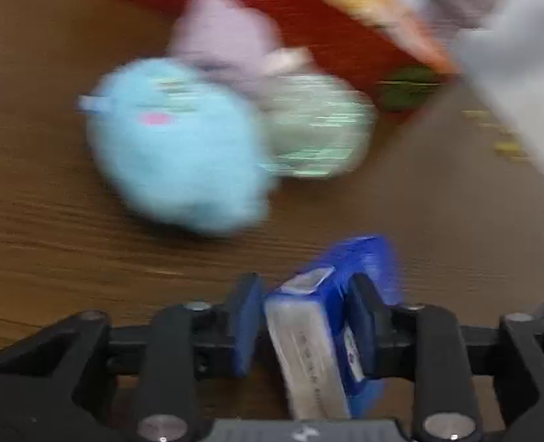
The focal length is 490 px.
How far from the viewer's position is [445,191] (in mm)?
411

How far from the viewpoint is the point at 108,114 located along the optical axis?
0.612 ft

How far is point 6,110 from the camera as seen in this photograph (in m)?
0.189

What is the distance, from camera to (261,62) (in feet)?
0.892

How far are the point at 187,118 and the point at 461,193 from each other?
12.51 inches

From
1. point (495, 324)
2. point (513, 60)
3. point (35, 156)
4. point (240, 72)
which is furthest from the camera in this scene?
point (513, 60)

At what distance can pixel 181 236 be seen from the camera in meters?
0.207

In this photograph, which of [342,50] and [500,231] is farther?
[500,231]

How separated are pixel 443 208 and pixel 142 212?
276 millimetres

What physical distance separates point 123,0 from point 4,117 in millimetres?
162

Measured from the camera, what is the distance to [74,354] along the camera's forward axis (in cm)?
8.3

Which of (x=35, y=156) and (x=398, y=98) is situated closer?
(x=35, y=156)

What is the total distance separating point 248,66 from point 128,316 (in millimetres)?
157

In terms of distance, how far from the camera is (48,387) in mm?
69

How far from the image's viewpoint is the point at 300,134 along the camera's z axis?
252mm

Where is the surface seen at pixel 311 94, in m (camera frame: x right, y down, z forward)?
(0.021, -0.067, 0.254)

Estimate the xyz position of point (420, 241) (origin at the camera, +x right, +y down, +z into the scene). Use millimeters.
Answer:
(100, 15, 326)
